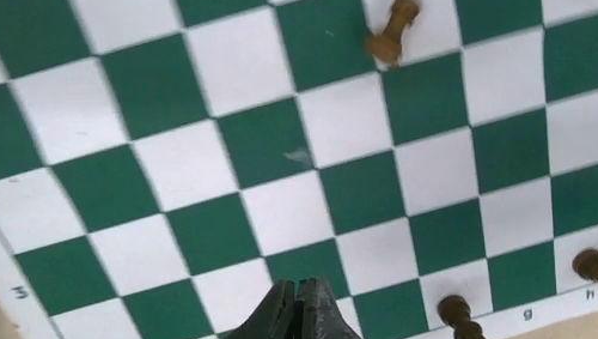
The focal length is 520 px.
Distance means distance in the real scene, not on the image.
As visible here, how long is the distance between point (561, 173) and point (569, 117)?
2.8cm

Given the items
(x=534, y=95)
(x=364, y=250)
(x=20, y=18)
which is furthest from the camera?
(x=364, y=250)

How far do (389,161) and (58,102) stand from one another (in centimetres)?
14.5

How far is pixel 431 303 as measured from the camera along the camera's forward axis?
27.1cm

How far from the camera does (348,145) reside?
0.773 ft

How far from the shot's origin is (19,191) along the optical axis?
234 millimetres

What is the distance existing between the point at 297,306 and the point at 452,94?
0.478ft

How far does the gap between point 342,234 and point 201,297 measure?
7.9cm

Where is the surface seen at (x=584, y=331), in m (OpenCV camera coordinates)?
(0.169, 0.095, 0.287)

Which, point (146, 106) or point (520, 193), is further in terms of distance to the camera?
point (520, 193)

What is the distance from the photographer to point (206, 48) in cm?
21.7

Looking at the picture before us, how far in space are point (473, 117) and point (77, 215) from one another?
0.187 metres

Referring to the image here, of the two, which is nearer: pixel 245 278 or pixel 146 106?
pixel 146 106

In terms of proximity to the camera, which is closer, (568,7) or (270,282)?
(568,7)

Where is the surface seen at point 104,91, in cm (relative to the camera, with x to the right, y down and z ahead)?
(-8.0, -3.2, 22.1)

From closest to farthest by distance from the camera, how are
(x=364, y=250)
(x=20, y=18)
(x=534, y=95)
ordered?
(x=20, y=18) < (x=534, y=95) < (x=364, y=250)

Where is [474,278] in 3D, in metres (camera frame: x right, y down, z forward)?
(0.094, 0.058, 0.267)

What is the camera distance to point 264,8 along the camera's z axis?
213 mm

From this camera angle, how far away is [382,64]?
0.731 ft

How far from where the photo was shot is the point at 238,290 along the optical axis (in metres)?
0.260

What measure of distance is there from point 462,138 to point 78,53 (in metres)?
0.170

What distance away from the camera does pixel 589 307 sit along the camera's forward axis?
279mm

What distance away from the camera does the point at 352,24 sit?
0.217 m
